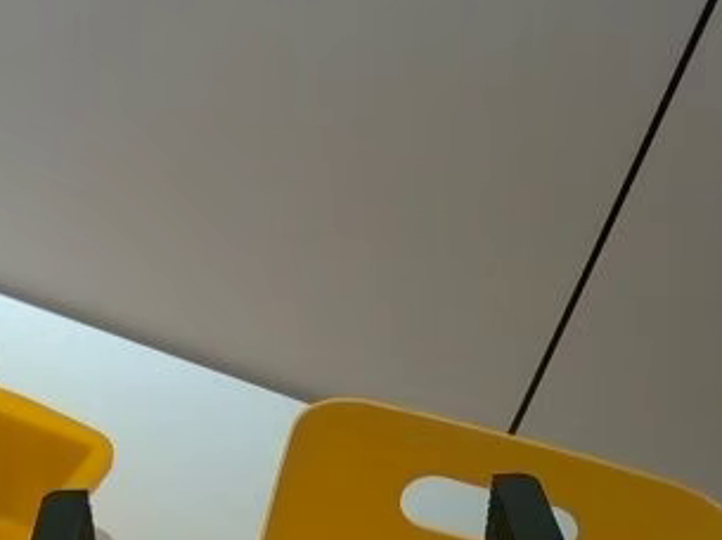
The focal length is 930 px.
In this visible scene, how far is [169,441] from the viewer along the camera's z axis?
51.9 centimetres

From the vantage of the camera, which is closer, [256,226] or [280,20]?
[280,20]

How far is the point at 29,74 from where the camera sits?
533 mm

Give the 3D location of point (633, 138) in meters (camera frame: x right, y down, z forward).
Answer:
(0.133, -0.064, 0.489)

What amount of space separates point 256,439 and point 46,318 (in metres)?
0.159

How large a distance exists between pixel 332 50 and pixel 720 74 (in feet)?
0.611

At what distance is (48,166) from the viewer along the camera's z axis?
55.7 centimetres

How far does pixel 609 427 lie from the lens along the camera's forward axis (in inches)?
22.14

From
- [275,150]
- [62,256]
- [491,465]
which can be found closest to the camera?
[491,465]

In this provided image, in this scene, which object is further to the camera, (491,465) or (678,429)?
(678,429)

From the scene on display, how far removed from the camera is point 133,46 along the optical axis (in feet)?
1.686

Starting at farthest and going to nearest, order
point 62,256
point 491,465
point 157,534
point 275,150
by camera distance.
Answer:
1. point 62,256
2. point 275,150
3. point 157,534
4. point 491,465

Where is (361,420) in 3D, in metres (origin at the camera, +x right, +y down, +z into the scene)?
(0.000, 0.065, 0.402)

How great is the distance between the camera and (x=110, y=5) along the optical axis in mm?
506

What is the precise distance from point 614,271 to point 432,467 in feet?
0.564

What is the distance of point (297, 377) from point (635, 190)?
22.9 cm

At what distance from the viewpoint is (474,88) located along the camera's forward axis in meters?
0.492

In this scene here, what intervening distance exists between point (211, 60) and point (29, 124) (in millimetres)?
124

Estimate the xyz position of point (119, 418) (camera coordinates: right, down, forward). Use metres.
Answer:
(-0.139, 0.085, 0.522)

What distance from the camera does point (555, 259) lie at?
20.63 inches

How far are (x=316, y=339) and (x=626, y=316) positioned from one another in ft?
0.589

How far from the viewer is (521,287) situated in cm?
53.5

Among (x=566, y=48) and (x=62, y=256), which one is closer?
(x=566, y=48)
